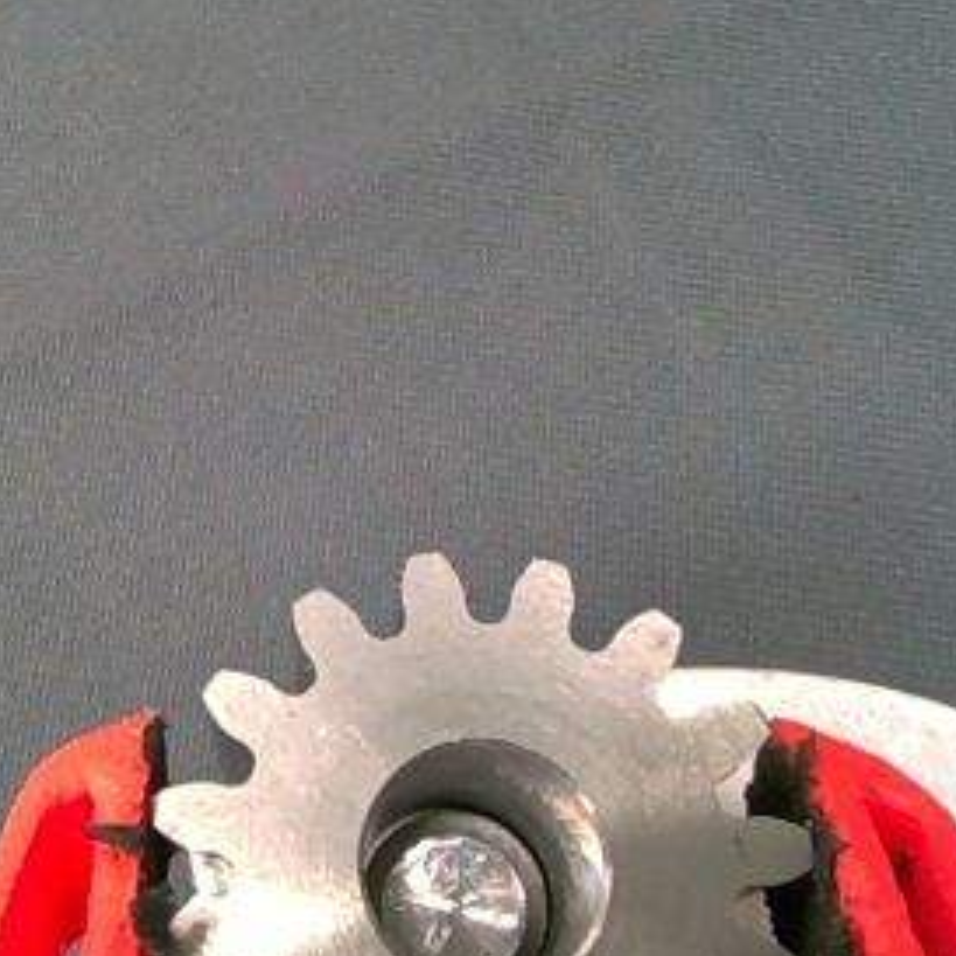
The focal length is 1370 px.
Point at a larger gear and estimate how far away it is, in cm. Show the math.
Location: (470, 786)
Edges: (192, 955), (803, 834)
Size in pixels = √((803 - 192)² + (955 - 834)²) = 623 px
True size ≈ 3.7 cm
Depth = focal length × true size / size in pixels = 1370 × 3.7 / 623 = 8.1 cm
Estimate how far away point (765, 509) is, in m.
0.15
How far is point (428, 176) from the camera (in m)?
0.16
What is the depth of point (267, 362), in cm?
15.5
